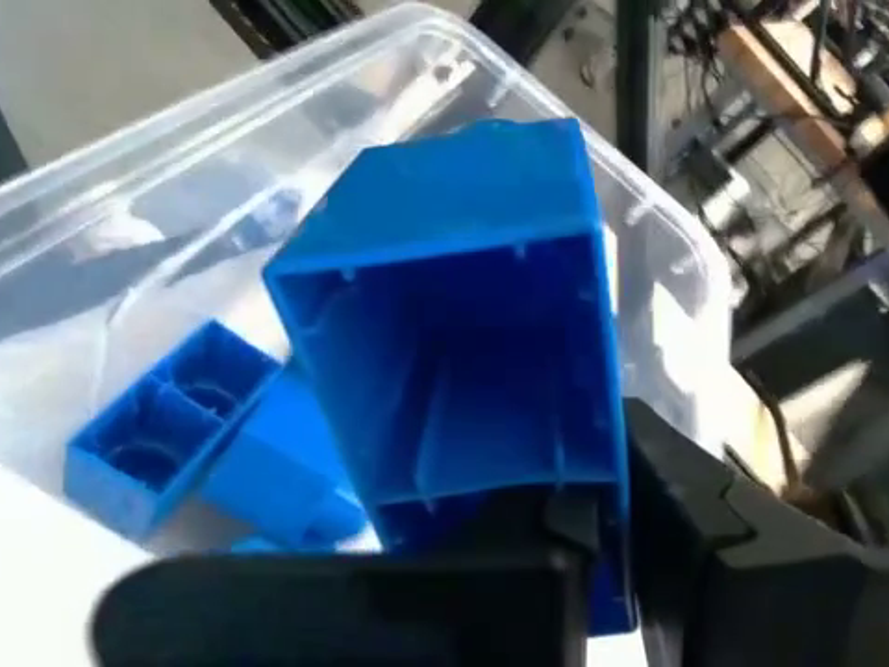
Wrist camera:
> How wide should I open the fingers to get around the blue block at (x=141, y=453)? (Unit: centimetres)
It's about 3.5 cm across.
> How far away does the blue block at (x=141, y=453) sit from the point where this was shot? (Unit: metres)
The blue block at (x=141, y=453) sits about 0.197 m away.
